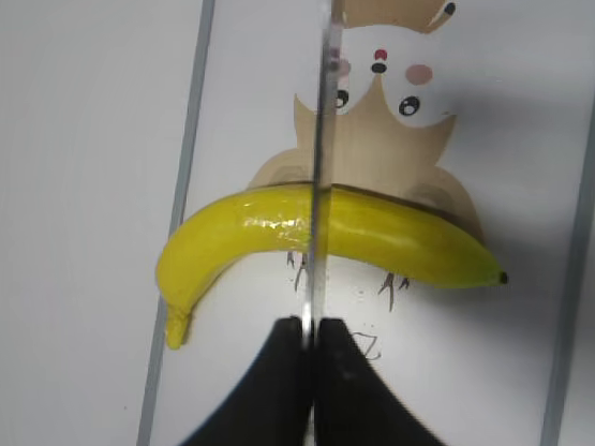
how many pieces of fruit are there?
there is one piece of fruit.
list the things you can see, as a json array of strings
["yellow banana", "white surface with a cartoon animal print", "gripper"]
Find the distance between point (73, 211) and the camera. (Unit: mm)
About 327 mm.
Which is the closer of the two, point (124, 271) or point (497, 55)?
Point (497, 55).
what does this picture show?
a yellow banana lying on a white surface printed with a tan cartoon animal, with a thin upright part of the gripper in front of it.
